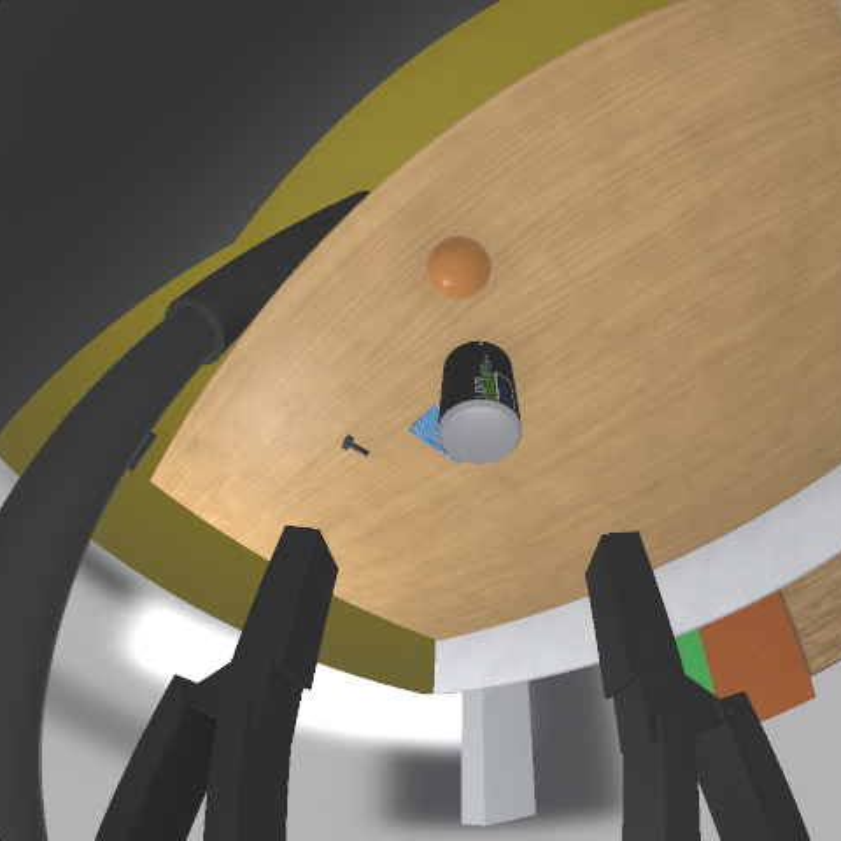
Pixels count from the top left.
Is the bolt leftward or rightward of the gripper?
left
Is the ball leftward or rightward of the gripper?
left
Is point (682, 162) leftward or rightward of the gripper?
right
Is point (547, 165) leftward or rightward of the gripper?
right
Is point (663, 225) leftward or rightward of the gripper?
right
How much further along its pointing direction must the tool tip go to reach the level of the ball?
about 25.1 centimeters
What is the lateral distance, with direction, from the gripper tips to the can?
right by 0.6 centimeters
